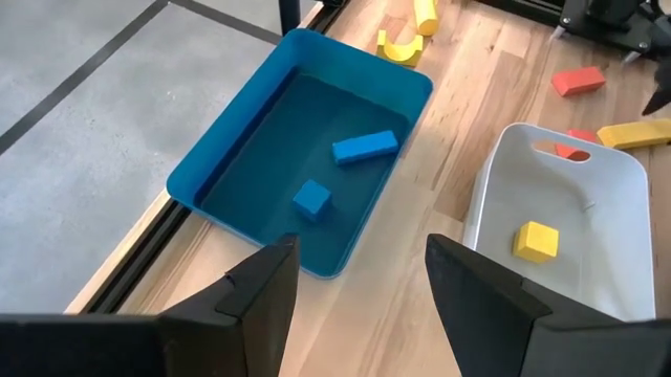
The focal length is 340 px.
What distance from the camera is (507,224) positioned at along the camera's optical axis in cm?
37.5

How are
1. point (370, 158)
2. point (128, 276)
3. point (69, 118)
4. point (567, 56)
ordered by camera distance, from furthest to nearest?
1. point (69, 118)
2. point (567, 56)
3. point (370, 158)
4. point (128, 276)

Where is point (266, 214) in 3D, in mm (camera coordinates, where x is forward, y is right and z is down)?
(374, -78, 25)

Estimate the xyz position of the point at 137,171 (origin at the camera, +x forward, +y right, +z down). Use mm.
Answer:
(1300, -771, -78)

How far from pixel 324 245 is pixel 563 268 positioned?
0.254 meters

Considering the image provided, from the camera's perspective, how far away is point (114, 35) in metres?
1.623

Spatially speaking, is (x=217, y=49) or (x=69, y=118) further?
(x=217, y=49)

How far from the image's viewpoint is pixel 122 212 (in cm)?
122.6

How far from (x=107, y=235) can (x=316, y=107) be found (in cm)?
111.7

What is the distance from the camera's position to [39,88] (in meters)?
1.463

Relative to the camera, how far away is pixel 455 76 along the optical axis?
1.551 feet

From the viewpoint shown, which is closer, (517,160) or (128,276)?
(128,276)

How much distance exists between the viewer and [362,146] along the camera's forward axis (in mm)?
397

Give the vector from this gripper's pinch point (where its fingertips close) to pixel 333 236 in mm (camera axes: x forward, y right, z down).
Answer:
(256, -14, 29)

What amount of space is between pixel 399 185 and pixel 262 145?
171 mm

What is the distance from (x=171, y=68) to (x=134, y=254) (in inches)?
57.42

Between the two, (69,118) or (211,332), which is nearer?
(211,332)

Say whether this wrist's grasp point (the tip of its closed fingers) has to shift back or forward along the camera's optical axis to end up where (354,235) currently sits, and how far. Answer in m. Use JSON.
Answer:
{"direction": "forward", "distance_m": 0.256}

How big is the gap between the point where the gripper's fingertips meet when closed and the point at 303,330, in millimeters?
249

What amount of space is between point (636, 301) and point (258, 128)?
411 millimetres

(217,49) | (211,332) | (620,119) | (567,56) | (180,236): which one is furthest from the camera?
(217,49)

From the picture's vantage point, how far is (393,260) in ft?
1.172

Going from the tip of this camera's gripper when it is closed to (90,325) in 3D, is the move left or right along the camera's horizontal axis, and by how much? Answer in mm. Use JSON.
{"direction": "left", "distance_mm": 36}

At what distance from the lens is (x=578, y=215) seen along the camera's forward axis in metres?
0.381

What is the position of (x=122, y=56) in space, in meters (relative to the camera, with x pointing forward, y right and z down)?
(1.562, -1.003, -0.631)

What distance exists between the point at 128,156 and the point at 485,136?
4.442 feet

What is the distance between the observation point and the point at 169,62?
1.554m
